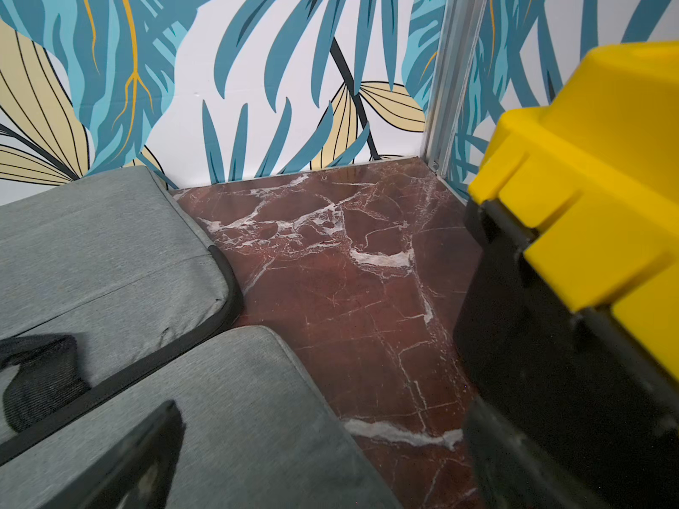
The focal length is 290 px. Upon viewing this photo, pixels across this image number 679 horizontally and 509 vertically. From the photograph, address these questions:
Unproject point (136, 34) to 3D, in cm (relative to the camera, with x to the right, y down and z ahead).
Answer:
(-23.8, -24.0, 31.6)

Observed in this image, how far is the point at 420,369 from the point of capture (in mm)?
214

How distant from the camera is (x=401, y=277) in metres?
0.28

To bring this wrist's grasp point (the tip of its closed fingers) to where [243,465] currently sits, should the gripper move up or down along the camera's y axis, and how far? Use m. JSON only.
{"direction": "down", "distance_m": 0.050}

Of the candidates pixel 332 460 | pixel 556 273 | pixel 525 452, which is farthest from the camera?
pixel 332 460

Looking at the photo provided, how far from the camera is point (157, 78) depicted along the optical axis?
0.35 meters

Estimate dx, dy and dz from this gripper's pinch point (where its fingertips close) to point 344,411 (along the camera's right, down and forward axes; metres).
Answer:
(0.008, 0.048, 0.097)

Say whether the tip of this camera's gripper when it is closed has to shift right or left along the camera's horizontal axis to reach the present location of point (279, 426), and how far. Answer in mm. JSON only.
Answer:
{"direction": "left", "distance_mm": 28}

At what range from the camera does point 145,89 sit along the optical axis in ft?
1.14

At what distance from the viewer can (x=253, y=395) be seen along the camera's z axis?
16.4 cm

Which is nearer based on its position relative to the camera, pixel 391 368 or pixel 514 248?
pixel 514 248

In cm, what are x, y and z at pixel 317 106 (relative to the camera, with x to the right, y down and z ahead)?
(-3.4, -20.3, 41.6)

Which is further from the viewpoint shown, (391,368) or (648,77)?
(391,368)

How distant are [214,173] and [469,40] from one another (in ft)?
1.30

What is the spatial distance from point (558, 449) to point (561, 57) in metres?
0.32

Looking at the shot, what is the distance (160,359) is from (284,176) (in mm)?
290

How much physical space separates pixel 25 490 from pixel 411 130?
0.53 m

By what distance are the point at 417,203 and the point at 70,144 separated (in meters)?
0.47

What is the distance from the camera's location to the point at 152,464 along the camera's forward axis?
3.08 inches

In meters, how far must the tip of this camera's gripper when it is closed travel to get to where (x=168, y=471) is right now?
0.05

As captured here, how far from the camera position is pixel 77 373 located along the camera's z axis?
17.0 centimetres

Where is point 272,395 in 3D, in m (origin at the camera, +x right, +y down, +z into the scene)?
(-0.040, 0.077, 0.165)

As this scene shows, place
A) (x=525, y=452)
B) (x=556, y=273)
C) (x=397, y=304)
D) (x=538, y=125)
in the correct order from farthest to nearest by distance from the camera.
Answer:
(x=397, y=304) > (x=538, y=125) > (x=556, y=273) > (x=525, y=452)

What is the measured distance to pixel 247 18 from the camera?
0.34 meters

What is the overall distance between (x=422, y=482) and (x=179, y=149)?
0.45 metres

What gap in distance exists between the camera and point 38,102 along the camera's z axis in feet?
1.07

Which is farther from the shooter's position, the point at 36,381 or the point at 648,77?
the point at 36,381
